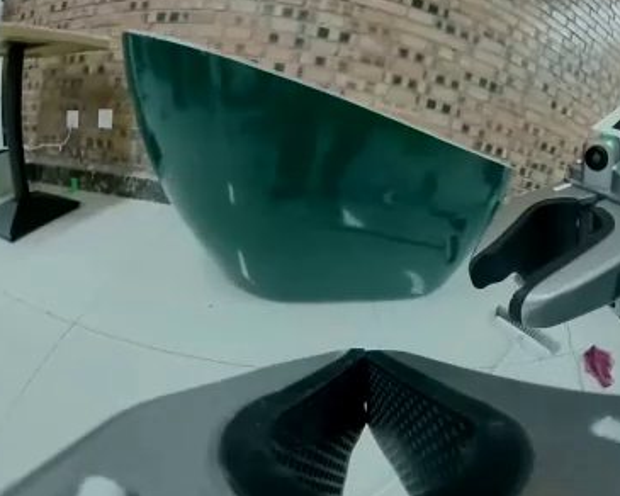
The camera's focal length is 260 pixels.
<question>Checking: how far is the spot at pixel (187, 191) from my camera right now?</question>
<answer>22.1 inches.</answer>
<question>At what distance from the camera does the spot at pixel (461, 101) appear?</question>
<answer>36.1 inches.</answer>
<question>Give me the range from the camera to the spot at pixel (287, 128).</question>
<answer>17.3 inches.</answer>
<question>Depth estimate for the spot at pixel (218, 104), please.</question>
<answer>16.2 inches.</answer>
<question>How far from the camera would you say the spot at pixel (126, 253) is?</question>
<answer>32.7 inches.</answer>
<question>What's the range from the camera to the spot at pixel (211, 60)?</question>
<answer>14.4 inches.</answer>
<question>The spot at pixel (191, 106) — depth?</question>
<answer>16.5 inches.</answer>
